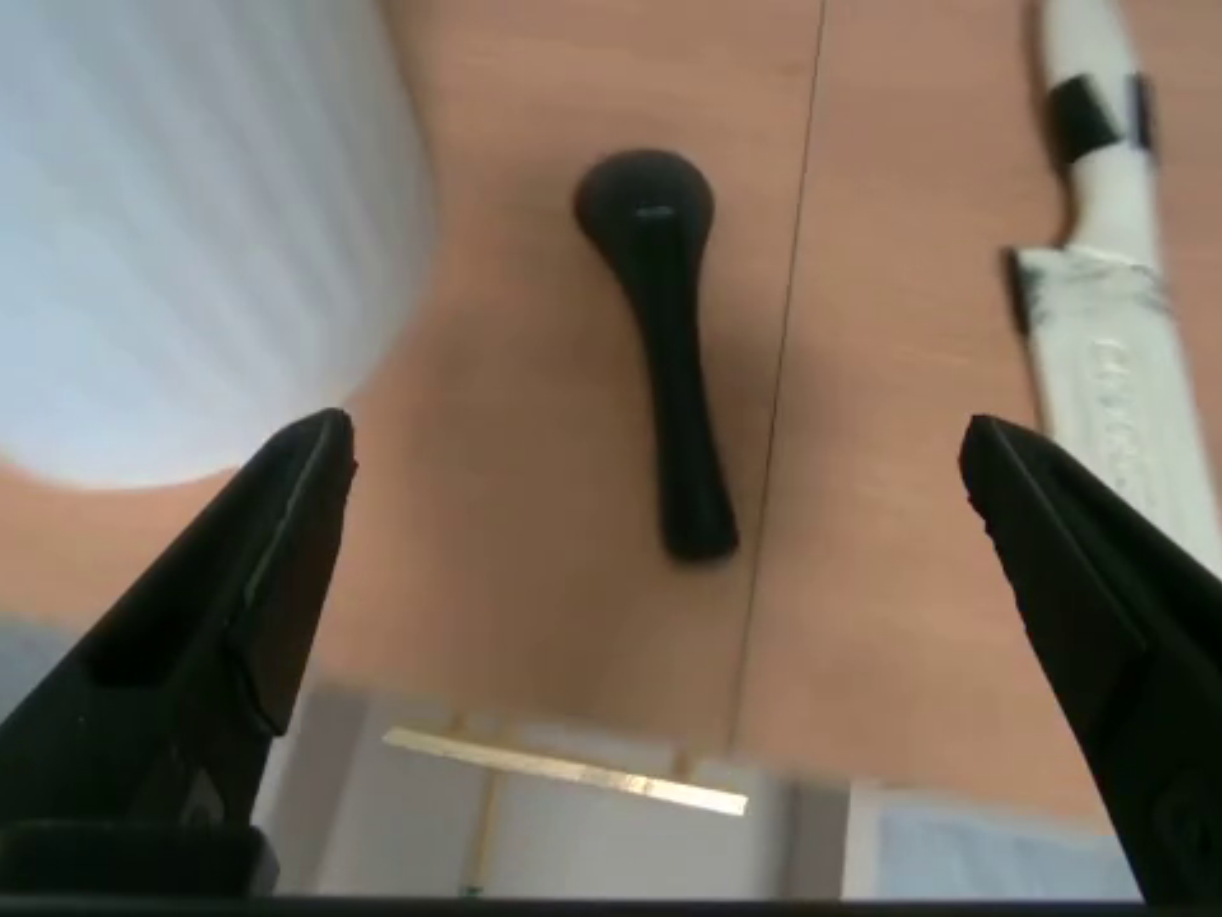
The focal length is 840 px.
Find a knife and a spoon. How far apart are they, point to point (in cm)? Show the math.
Knife: at (1111, 309), depth ≈ 26.3 cm
Spoon: at (663, 357), depth ≈ 25.0 cm
Offset across the image ≈ 14.4 cm
Depth offset = 26.3 − 25.0 = 1.3 cm
Distance = √(offset across the image² + depth offset²) = √(14.4² + 1.3²) = 14.5 cm
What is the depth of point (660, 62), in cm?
30.9
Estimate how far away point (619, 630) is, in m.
0.223
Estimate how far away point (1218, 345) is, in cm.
26.2
